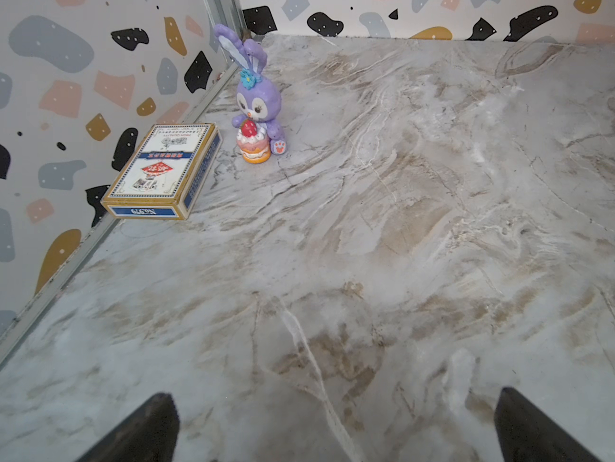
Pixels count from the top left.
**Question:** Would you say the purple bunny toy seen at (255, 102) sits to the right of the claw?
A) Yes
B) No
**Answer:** B

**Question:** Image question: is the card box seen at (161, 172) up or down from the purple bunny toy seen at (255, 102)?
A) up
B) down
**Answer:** B

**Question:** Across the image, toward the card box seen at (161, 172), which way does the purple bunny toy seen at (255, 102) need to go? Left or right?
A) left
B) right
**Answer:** A

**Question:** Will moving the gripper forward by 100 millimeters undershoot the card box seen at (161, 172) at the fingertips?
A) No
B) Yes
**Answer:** B

